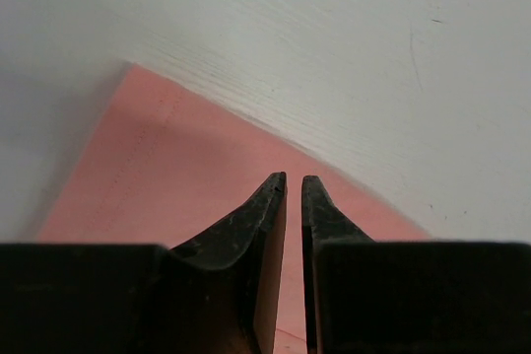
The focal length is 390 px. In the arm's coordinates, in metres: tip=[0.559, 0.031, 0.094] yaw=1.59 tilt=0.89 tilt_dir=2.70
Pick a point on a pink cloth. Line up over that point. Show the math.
Pink cloth: at (169, 161)
Going straight down, the gripper lands at: (238, 158)
Error right in the image ≈ -0.035 m
Error up in the image ≈ 0.001 m
Image right, in the arm's axes = (cos(yaw), sin(yaw)) = (cos(1.59), sin(1.59)) = (-0.019, 1.000)
Image up, in the arm's axes = (-sin(yaw), cos(yaw)) = (-1.000, -0.019)
Move = error right · image right + error up · image up = -0.035 · (-0.019, 1.000) + 0.001 · (-1.000, -0.019) = (0.000, -0.035) m
Goal = tip + move = (0.559, 0.031) + (0.000, -0.035) = (0.559, -0.004) m
Distance to move = √(0.000² + (-0.035)²) = 0.035 m
Lined up to begin with (within 0.02 m)? 0.035 ≥ 0.02, so no
